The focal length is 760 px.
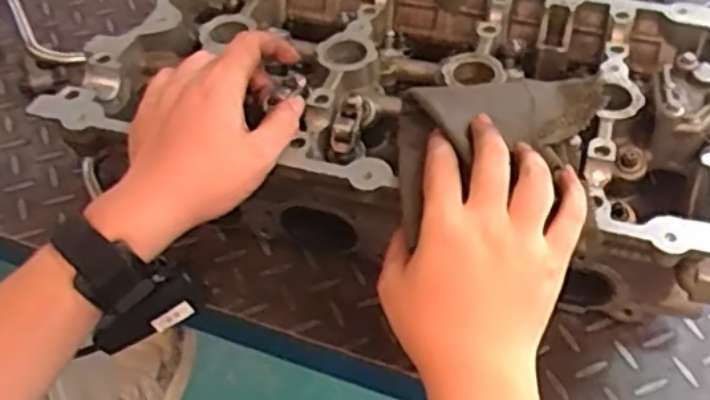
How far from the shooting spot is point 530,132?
45.9 centimetres

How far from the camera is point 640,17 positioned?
0.549 m

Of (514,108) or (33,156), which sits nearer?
(514,108)

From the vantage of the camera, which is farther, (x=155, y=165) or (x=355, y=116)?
(x=355, y=116)

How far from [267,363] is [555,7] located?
0.828 meters

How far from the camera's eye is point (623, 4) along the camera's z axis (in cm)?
54.6

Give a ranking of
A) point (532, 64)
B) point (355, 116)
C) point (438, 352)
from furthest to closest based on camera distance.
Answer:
point (532, 64)
point (355, 116)
point (438, 352)

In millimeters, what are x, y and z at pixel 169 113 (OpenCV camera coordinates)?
(-107, -50, 445)

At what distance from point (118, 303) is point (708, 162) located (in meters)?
0.361

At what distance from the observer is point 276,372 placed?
1.214 meters

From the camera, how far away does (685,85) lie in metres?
0.475

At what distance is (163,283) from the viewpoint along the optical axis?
0.460 m

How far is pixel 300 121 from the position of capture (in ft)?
1.601

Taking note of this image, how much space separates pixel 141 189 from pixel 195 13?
0.682ft

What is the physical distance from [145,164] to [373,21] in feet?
0.698

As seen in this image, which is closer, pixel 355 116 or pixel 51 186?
pixel 355 116

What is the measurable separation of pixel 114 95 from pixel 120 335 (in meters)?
0.164

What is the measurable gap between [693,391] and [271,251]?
0.310m

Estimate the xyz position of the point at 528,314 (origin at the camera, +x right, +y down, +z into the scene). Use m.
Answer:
(0.090, 0.059, 0.393)

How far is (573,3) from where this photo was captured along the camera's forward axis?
55.5 cm

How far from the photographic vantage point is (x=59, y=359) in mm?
419

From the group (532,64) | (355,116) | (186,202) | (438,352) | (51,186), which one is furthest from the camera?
(51,186)

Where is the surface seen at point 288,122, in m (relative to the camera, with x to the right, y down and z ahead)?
(-0.040, -0.047, 0.465)
